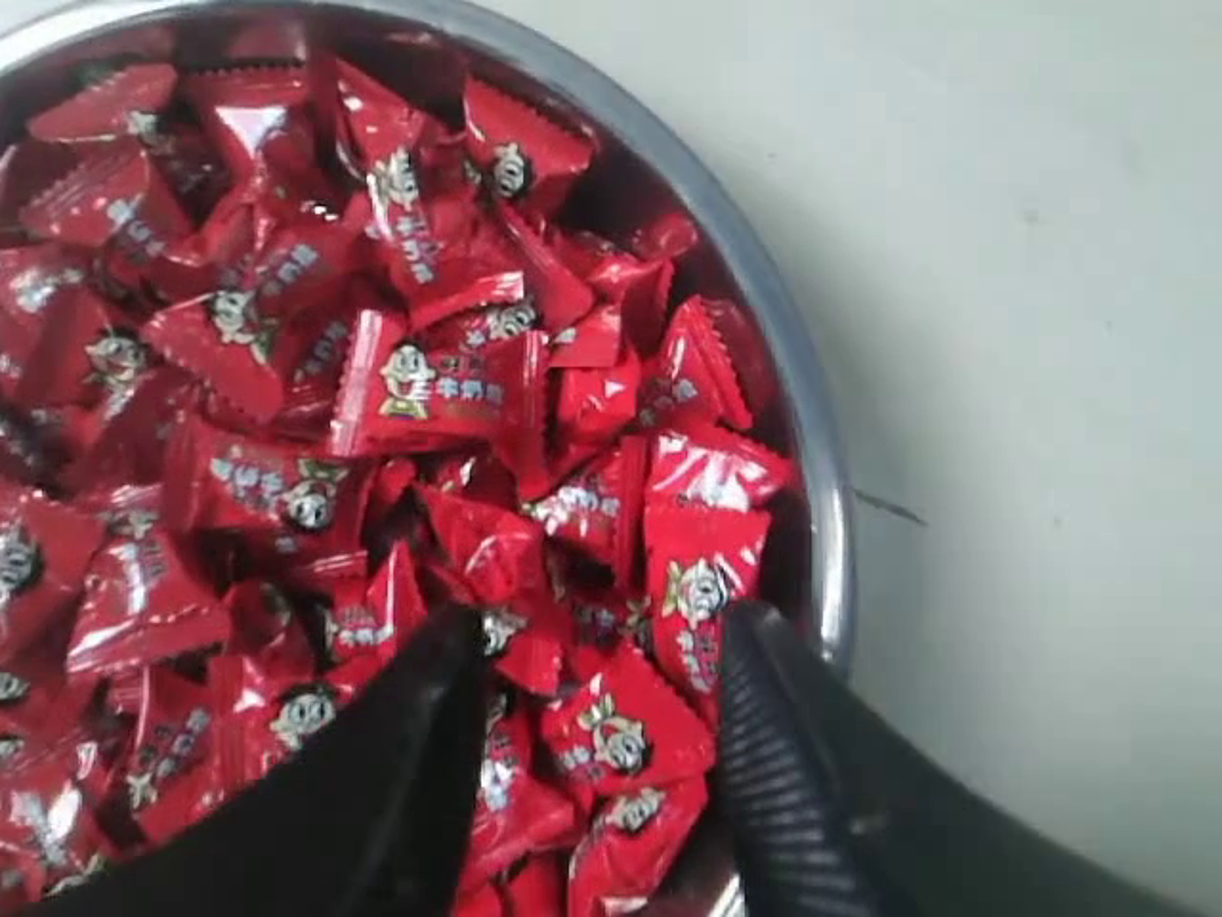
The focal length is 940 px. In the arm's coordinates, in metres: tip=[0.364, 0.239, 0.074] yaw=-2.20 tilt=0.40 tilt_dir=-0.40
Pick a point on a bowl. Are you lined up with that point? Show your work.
Bowl: pixel (646, 176)
Spot straight below the gripper: (633, 585)
Offset right in the picture ≈ 0.002 m
Offset up in the picture ≈ 0.083 m
Picture right, in the arm's axes = (cos(yaw), sin(yaw)) = (cos(-2.20), sin(-2.20)) = (-0.589, -0.808)
Picture up, in the arm's axes = (-sin(yaw), cos(yaw)) = (0.808, -0.589)
Move = offset right · picture right + offset up · picture up = 0.002 · (-0.589, -0.808) + 0.083 · (0.808, -0.589) = (0.066, -0.051) m
New position = tip + move = (0.364, 0.239) + (0.066, -0.051) = (0.430, 0.188) m
Distance to move = √(0.066² + (-0.051)²) = 0.083 m
Lined up (within 0.02 m)? 0.083 ≥ 0.02, so no
